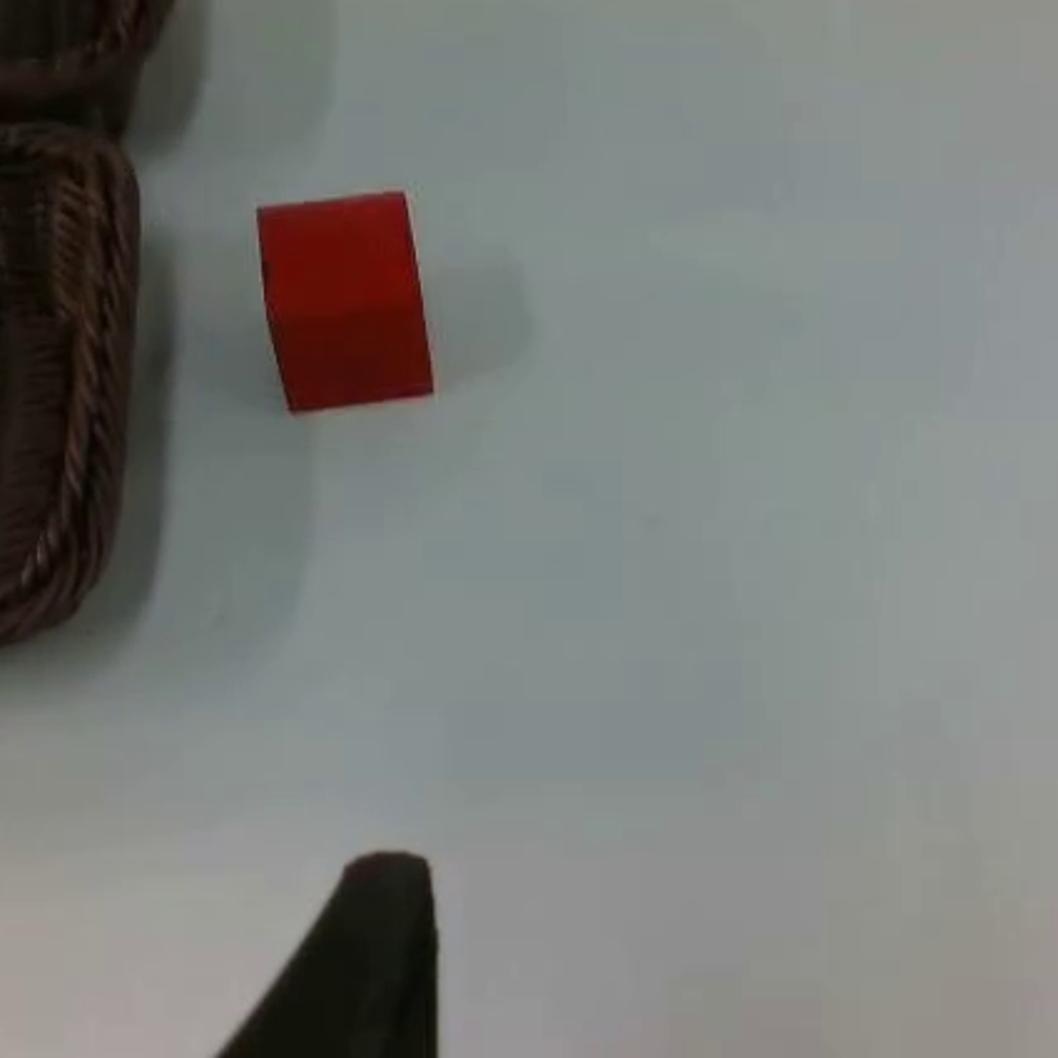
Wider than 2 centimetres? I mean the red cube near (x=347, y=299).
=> Yes
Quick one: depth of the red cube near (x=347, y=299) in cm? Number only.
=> 47.0
